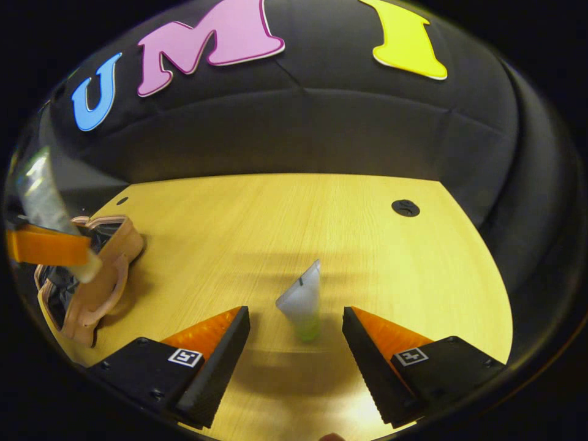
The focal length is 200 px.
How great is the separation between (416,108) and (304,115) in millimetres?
231

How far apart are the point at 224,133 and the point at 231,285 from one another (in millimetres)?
359

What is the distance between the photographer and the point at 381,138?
1.112 ft

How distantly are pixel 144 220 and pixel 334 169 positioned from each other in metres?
0.492

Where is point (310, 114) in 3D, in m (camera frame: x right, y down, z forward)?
(0.031, -0.232, 0.326)

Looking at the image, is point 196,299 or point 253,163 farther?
point 253,163

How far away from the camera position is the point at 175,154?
0.435 metres

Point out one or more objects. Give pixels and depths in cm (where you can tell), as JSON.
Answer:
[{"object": "table", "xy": [280, 221], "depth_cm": 32.8}, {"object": "sachet", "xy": [45, 202]}, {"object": "tube", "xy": [304, 299]}, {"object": "suitcase", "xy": [100, 279]}]

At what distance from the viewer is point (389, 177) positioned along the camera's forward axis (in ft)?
1.347

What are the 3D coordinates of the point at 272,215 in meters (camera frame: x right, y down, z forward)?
(-0.037, -0.009, 0.341)

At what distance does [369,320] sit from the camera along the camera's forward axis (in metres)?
0.113

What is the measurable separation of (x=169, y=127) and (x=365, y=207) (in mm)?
496

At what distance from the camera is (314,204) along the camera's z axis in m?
0.353

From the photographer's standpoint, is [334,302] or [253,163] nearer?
[334,302]

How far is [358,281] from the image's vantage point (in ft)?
0.712

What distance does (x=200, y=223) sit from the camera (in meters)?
0.349

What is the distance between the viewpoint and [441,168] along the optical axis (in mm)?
352

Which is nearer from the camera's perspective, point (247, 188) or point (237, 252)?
point (237, 252)
